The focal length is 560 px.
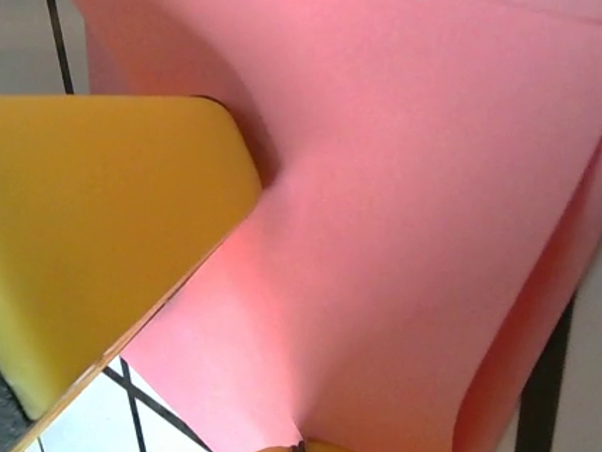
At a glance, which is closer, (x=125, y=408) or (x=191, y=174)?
(x=191, y=174)

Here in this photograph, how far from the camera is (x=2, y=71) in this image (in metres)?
0.139

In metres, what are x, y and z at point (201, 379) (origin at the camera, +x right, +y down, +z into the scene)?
(-0.020, 0.031, 0.110)

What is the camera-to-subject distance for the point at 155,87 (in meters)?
0.093

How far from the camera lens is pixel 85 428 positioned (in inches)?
6.97

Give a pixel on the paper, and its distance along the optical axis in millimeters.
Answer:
(431, 207), 62 millimeters

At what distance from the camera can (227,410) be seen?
0.349ft

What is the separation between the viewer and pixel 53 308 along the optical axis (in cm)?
5.4

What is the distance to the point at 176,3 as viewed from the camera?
3.25 inches

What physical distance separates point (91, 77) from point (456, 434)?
9.0cm

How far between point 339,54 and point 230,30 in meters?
0.019

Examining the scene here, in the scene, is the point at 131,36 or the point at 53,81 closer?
the point at 131,36

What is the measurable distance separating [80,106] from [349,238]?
0.035 metres

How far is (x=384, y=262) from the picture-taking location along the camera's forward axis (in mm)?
69

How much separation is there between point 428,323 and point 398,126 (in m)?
0.023

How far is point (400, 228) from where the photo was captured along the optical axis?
0.066 m

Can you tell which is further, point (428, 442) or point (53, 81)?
point (53, 81)

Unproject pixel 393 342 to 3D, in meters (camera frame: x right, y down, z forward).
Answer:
(0.012, 0.015, 0.071)
